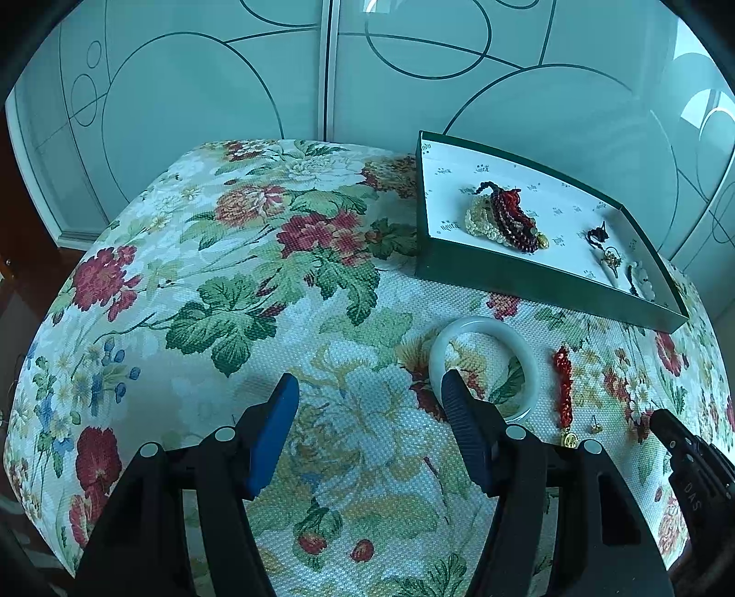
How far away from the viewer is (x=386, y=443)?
122 mm

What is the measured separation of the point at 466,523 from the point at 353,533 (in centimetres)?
5.3

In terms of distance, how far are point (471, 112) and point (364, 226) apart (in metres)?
0.243

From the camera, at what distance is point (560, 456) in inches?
2.54

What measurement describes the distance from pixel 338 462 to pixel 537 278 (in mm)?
163

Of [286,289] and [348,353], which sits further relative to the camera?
[286,289]

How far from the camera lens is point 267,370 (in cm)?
13.8

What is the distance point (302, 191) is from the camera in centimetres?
23.6

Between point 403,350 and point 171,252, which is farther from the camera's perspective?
point 171,252

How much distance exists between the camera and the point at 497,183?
28.9 cm

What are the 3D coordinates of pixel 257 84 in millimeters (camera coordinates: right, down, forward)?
(-161, -318, 283)

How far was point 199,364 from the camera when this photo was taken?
0.135 metres

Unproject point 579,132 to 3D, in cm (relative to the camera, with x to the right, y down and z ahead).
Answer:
(28.9, -24.2, 25.0)

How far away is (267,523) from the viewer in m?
0.093

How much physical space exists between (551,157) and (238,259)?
41.1cm

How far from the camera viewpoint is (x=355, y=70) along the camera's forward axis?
0.264 metres

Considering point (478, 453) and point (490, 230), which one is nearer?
point (478, 453)

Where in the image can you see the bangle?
[485, 363]
